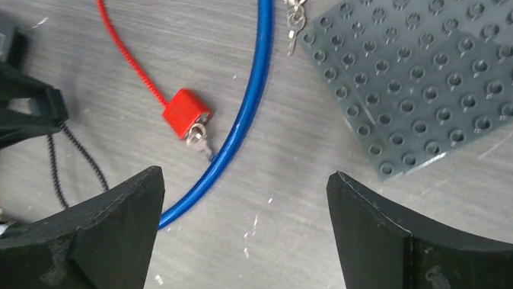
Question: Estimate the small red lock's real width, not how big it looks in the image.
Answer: 0.034 m

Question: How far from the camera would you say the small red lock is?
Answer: 0.275 m

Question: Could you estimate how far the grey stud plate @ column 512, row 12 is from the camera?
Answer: 0.197 m

